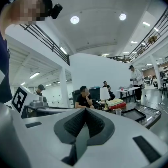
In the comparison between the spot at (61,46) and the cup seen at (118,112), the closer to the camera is the cup seen at (118,112).
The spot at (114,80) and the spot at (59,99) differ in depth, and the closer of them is the spot at (114,80).
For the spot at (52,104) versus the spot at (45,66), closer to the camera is the spot at (45,66).
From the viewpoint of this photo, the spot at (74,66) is 3.17 m away.
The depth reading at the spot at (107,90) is 0.70 m.
